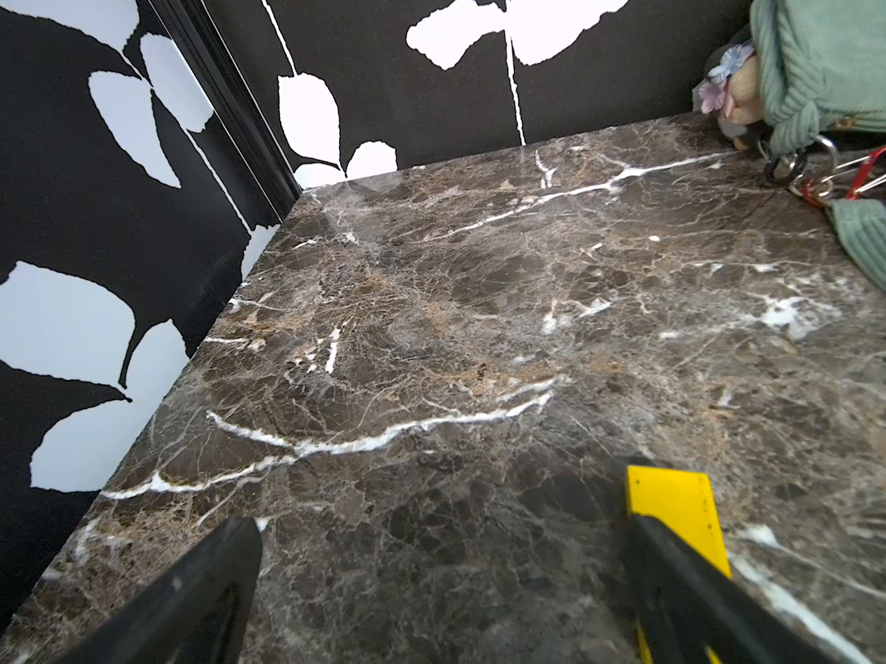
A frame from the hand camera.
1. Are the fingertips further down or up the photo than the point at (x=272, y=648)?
Up.
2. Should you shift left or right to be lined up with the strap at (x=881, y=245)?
Right.
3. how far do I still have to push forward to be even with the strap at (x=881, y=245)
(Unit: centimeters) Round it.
14 centimeters.
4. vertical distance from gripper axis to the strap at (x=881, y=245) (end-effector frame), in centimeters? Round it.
Up by 3 centimeters.
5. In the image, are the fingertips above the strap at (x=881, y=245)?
No.
